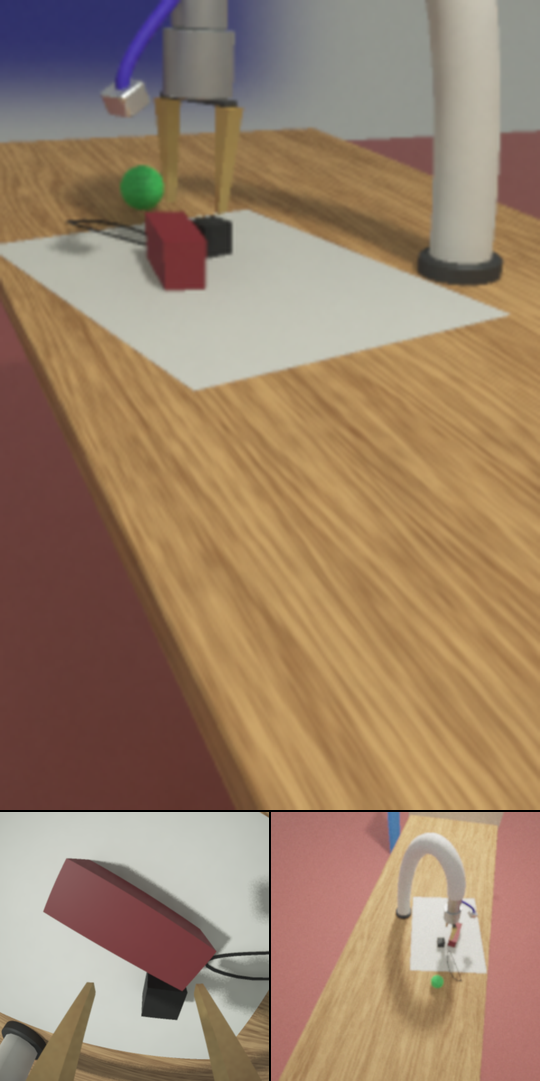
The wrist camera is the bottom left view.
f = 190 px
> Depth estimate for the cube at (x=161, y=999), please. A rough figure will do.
The camera is 16 cm from the cube at (x=161, y=999).
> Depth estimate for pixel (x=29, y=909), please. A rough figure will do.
The camera is 18 cm from pixel (x=29, y=909).
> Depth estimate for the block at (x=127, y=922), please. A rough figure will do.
The camera is 12 cm from the block at (x=127, y=922).
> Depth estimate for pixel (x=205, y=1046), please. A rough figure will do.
The camera is 25 cm from pixel (x=205, y=1046).
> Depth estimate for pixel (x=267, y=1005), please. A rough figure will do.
The camera is 21 cm from pixel (x=267, y=1005).
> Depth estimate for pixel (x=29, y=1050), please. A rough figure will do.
The camera is 24 cm from pixel (x=29, y=1050).
